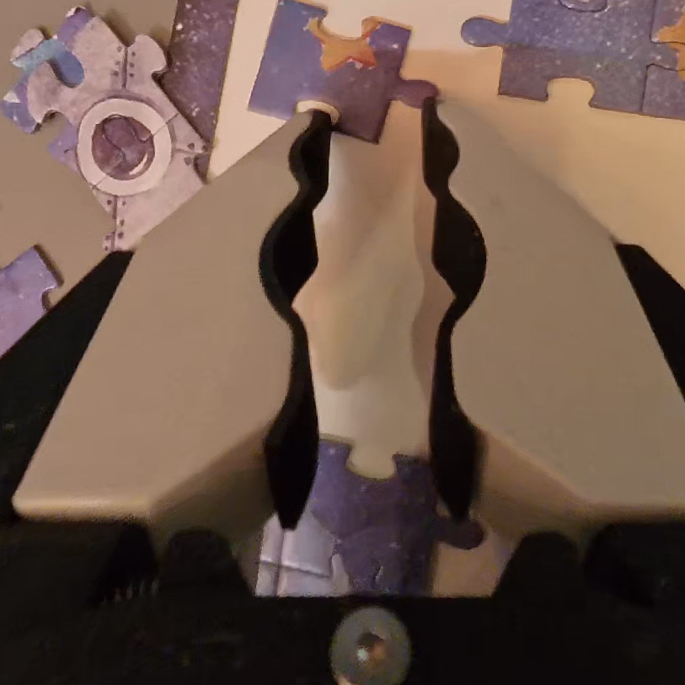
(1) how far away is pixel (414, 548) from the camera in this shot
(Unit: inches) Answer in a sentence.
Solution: The camera is separated from pixel (414, 548) by 6.3 in.
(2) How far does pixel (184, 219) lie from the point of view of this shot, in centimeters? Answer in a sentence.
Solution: The depth of pixel (184, 219) is 10.1 cm.
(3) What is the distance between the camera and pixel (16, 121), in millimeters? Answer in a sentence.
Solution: From the viewpoint of this photo, pixel (16, 121) is 158 mm away.
